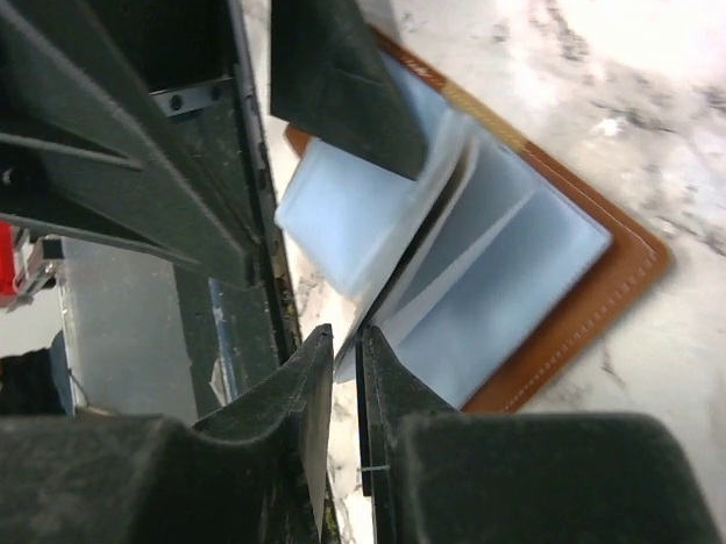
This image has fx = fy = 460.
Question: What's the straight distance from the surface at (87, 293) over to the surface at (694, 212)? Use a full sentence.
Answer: In the real scene, the surface at (87, 293) and the surface at (694, 212) are separated by 64.2 cm, point to point.

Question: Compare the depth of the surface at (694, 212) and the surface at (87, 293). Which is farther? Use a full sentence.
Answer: Given the surface at (694, 212) and the surface at (87, 293), the farther one from the lens is the surface at (87, 293).

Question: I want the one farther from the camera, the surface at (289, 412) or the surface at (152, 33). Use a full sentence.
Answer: Between the surface at (289, 412) and the surface at (152, 33), the one lying at greater depth is the surface at (152, 33).

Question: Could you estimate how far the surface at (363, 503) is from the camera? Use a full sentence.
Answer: In camera coordinates, the surface at (363, 503) has a depth of 22.8 cm.

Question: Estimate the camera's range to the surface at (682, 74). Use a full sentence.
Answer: The depth of the surface at (682, 74) is 12.2 cm.

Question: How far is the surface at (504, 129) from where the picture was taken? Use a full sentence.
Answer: The distance from the camera to the surface at (504, 129) is 15.9 cm.

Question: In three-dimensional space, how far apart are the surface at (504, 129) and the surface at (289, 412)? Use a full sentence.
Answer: The estimated distance from the surface at (289, 412) to the surface at (504, 129) is 12.5 cm.

